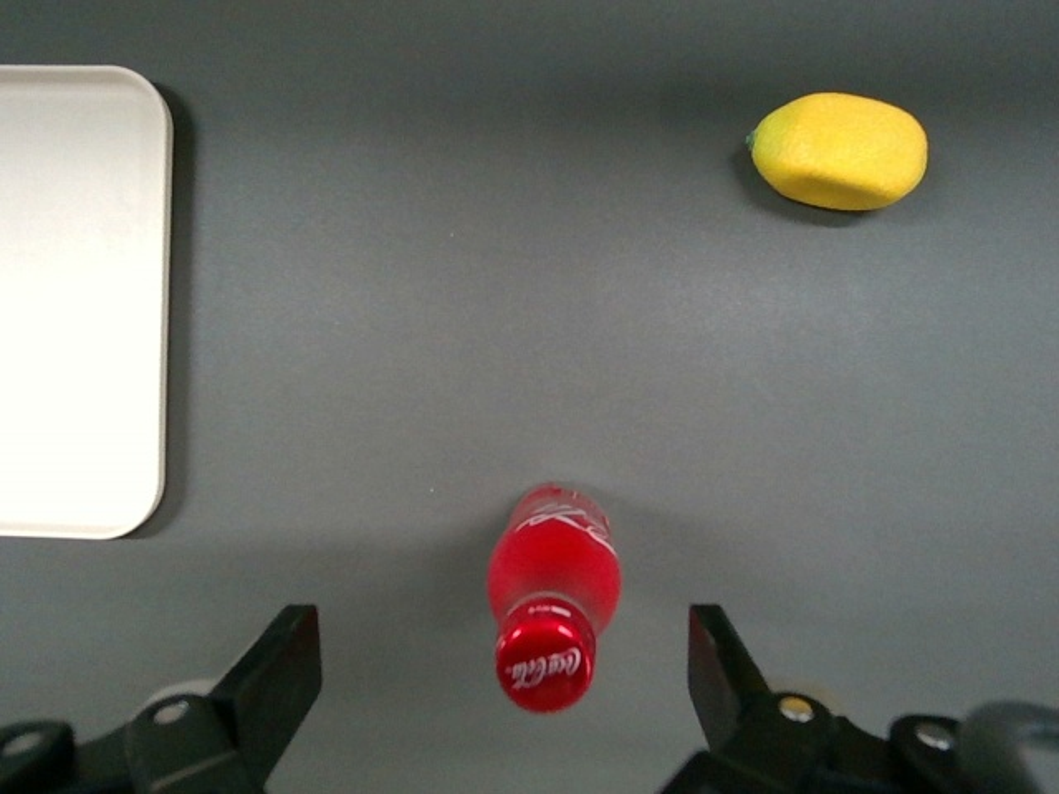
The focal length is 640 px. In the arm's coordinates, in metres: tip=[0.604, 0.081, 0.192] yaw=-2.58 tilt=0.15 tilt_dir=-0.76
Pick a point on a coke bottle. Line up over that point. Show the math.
Coke bottle: pixel (553, 596)
Where the gripper would land: (518, 552)
Offset right in the picture: about 0.013 m
Offset up in the picture: about -0.002 m
Picture right, in the arm's axes = (cos(yaw), sin(yaw)) = (cos(-2.58), sin(-2.58)) = (-0.846, -0.533)
Picture up, in the arm's axes = (-sin(yaw), cos(yaw)) = (0.533, -0.846)
Move = offset right * picture right + offset up * picture up = 0.013 * (-0.846, -0.533) + (-0.002) * (0.533, -0.846) = (-0.012, -0.005) m
New position = tip + move = (0.604, 0.081) + (-0.012, -0.005) = (0.592, 0.076) m
Distance to move = sqrt((-0.012)^2 + (-0.005)^2) = 0.013 m
Already lined up (within 0.02 m)? 0.013 < 0.02, so yes
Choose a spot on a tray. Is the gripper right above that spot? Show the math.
Tray: pixel (67, 296)
Where the gripper would land: (518, 552)
Offset right in the picture: about -0.270 m
Offset up in the picture: about 0.120 m
Picture right, in the arm's axes = (cos(yaw), sin(yaw)) = (cos(-2.58), sin(-2.58)) = (-0.846, -0.533)
Picture up, in the arm's axes = (-sin(yaw), cos(yaw)) = (0.533, -0.846)
Move = offset right * picture right + offset up * picture up = -0.270 * (-0.846, -0.533) + 0.120 * (0.533, -0.846) = (0.292, 0.042) m
New position = tip + move = (0.604, 0.081) + (0.292, 0.042) = (0.896, 0.123) m
Distance to move = sqrt(0.292^2 + 0.042^2) = 0.295 m
Lined up (within 0.02 m)? 0.295 >= 0.02, so no
